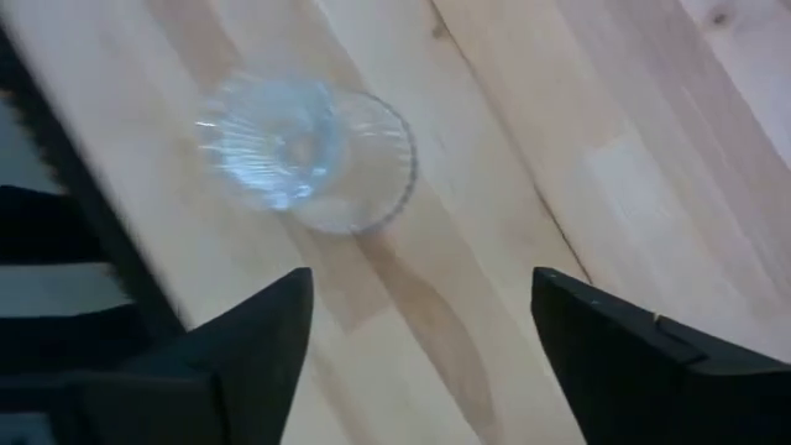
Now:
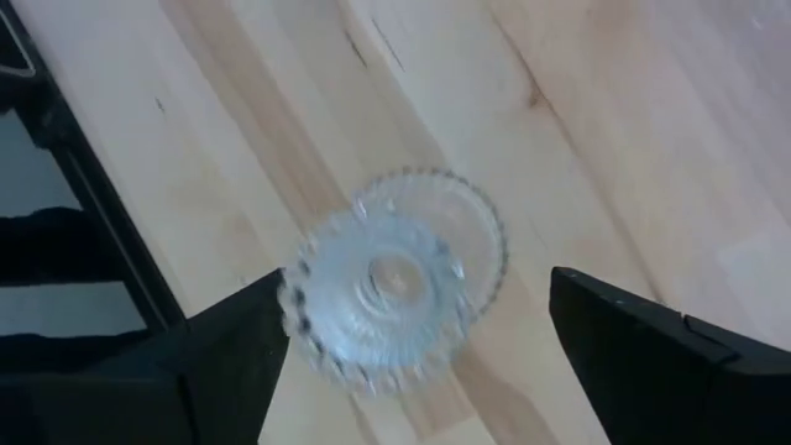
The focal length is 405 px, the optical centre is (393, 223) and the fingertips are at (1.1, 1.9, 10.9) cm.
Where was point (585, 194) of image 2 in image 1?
[479, 109]
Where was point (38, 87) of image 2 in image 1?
out of view
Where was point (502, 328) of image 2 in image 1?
[416, 232]
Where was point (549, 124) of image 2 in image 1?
[451, 52]
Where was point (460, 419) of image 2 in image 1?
[379, 308]
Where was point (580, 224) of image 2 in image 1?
[475, 134]
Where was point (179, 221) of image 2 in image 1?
[131, 149]
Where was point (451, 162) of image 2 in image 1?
[368, 84]
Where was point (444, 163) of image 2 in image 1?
[362, 85]
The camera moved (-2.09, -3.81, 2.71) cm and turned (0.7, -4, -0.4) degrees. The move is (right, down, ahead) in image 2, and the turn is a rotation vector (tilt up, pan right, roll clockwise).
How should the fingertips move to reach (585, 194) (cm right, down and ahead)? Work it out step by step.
In image 1: (479, 109)
Lens distortion: small
With the camera's turn undone = (479, 109) rotated by (-0.7, 4, 0.4) degrees = (509, 113)
Disparity in y = 113 − 194 = -81 px
Pixels from centre = 113 − 223 = -110 px
Depth = (focal length × move down − pixels from centre × move ahead) ÷ disparity = (405 × (-3.81) − (-110) × 2.71) ÷ (-81) = (-1543.05 − (-298.1)) ÷ (-81) = -1244.95 ÷ (-81) = 15.4 cm
Right of the camera = (x − centre x) × depth ÷ focal length = (585 − 393) × 15.4 ÷ 405 = 7.3 cm
Down from the camera = (y − centre y) × depth ÷ focal length = (194 − 223) × 15.4 ÷ 405 = -1.1 cm
Offset = (right, down, depth) − fingertips = (7.3, -1.1, 15.4) − (1.1, 1.9, 10.9) = (6.2, -3.0, 4.5) cm
Would the fingertips close on that exact spot? no
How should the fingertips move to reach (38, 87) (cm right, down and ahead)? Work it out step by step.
In image 1: out of view, so can't triangulate
Estimated depth ≈ 18.8 cm
Right of the camera ≈ -16.7 cm
Down from the camera ≈ -6.4 cm
Offset = (right, down, depth) − fingertips = (-16.7, -6.4, 18.8) − (1.1, 1.9, 10.9) = (-17.8, -8.3, 7.9) cm
Would the fingertips close on that exact spot? no
